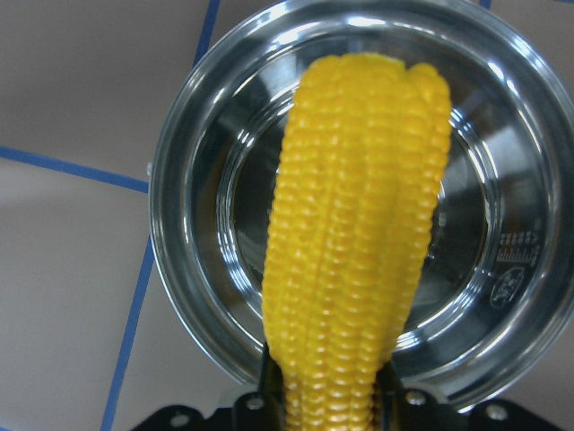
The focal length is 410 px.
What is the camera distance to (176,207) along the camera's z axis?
0.254 meters

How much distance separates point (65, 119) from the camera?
38.4 centimetres

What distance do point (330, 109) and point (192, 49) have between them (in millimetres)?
305

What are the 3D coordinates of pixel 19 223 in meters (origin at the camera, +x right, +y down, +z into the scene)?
(-0.250, 0.008, 0.380)

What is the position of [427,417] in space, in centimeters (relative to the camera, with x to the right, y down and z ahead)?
(3.5, 5.1, 10.5)

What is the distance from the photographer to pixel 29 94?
0.389m

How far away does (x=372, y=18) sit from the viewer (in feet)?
0.796

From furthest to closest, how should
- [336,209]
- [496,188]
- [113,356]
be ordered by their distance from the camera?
1. [113,356]
2. [496,188]
3. [336,209]

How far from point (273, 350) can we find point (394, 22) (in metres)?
0.201

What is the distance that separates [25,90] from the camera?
15.34 inches

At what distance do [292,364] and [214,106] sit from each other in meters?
0.178

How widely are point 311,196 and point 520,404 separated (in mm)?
315

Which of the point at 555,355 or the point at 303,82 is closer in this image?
the point at 303,82

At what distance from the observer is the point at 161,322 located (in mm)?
361

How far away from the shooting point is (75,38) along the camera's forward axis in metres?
0.389

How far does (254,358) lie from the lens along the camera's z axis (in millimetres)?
236

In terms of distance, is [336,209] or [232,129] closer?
[336,209]

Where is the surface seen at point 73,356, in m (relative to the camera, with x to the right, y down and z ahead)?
(-0.192, 0.126, 0.366)

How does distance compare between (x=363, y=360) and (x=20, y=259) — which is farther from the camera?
(x=20, y=259)

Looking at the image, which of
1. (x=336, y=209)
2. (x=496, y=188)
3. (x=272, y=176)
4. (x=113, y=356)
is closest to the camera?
(x=336, y=209)

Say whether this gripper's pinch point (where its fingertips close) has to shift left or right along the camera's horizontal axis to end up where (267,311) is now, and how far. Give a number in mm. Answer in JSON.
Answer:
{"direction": "left", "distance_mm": 19}

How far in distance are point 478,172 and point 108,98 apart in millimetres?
322

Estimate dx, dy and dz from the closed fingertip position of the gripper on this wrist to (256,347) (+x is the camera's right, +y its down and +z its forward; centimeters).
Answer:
(-3.2, 2.0, 8.4)

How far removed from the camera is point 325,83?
11.9 centimetres

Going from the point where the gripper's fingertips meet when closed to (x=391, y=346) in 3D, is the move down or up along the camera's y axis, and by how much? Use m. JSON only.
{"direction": "up", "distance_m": 0.018}

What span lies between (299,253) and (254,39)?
0.549 ft

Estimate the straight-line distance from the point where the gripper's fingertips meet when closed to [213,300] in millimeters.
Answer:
109
